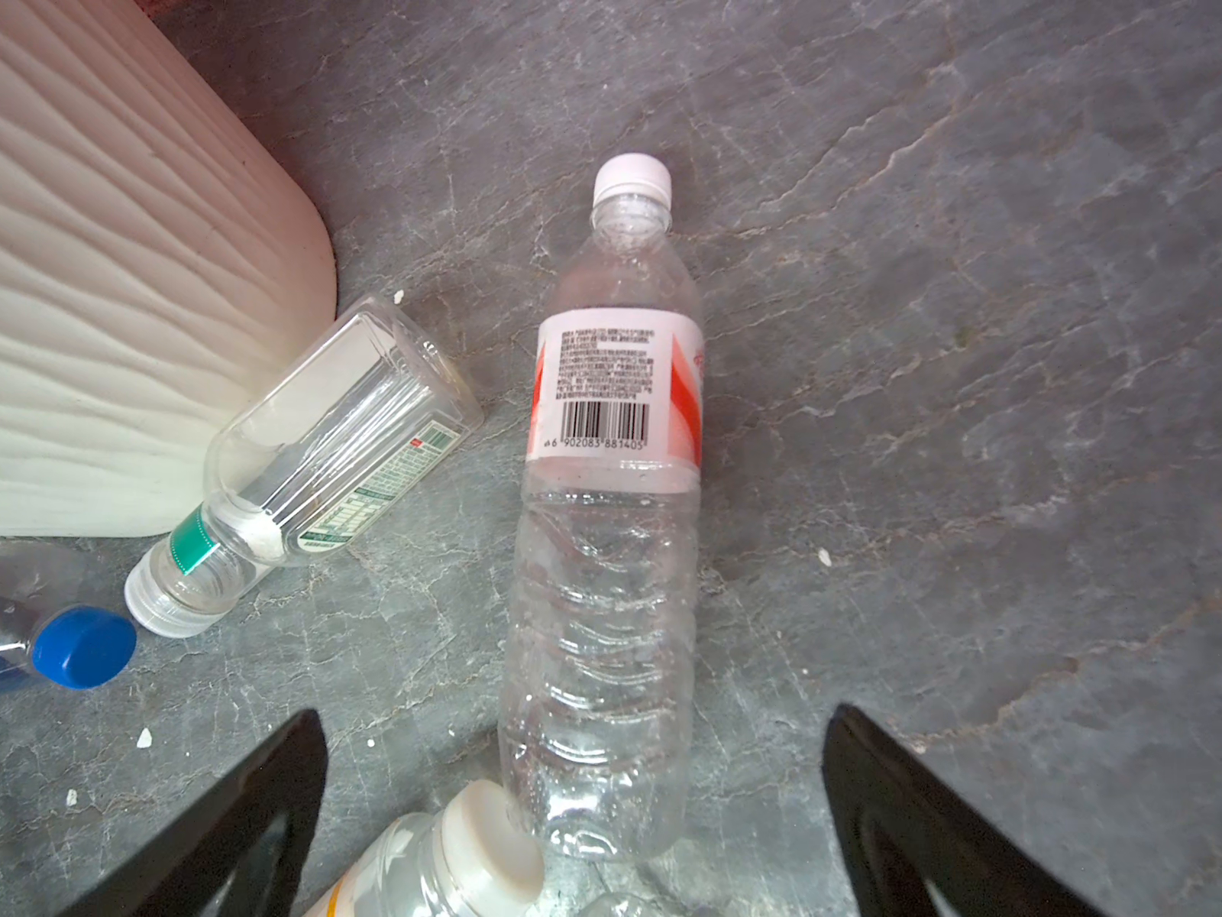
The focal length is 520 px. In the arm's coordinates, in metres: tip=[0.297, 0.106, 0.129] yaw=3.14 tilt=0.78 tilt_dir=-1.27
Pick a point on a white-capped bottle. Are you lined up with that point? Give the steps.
White-capped bottle: at (599, 647)
Going straight down, the gripper lands at: (626, 681)
Gap right in the image ≈ -0.007 m
Gap up in the image ≈ 0.009 m
Image right, in the arm's axes = (cos(yaw), sin(yaw)) = (cos(3.14), sin(3.14)) = (-1.000, 0.002)
Image up, in the arm's axes = (-sin(yaw), cos(yaw)) = (-0.002, -1.000)
Move = gap right × image right + gap up × image up = -0.007 × (-1.000, 0.002) + 0.009 × (-0.002, -1.000) = (0.007, -0.009) m
Goal = tip + move = (0.297, 0.106) + (0.007, -0.009) = (0.304, 0.097) m
Length of the move = √(0.007² + (-0.009)²) = 0.011 m
Lined up (within 0.02 m)? 0.011 < 0.02, so yes
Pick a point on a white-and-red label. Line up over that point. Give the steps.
White-and-red label: at (619, 361)
Going straight down, the gripper lands at: (626, 681)
Gap right in the image ≈ 0.004 m
Gap up in the image ≈ 0.093 m
Image right, in the arm's axes = (cos(yaw), sin(yaw)) = (cos(3.14), sin(3.14)) = (-1.000, 0.002)
Image up, in the arm's axes = (-sin(yaw), cos(yaw)) = (-0.002, -1.000)
Move = gap right × image right + gap up × image up = 0.004 × (-1.000, 0.002) + 0.093 × (-0.002, -1.000) = (-0.004, -0.093) m
Goal = tip + move = (0.297, 0.106) + (-0.004, -0.093) = (0.293, 0.013) m
Length of the move = √((-0.004)² + (-0.093)²) = 0.093 m
Lined up already (within 0.02 m)? 0.093 ≥ 0.02, so no
